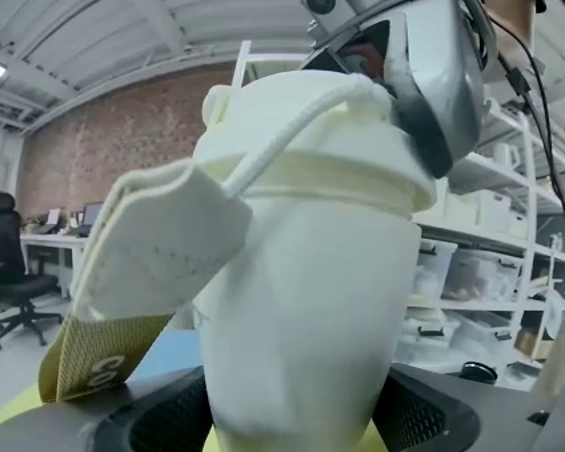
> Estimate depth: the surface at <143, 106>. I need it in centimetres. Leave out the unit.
181.9
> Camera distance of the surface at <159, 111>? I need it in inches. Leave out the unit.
70.7
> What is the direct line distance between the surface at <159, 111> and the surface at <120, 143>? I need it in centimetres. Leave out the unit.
53.2
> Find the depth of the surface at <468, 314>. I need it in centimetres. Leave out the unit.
94.3
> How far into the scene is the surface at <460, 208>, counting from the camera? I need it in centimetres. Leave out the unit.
94.6
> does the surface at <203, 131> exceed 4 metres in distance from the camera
No.
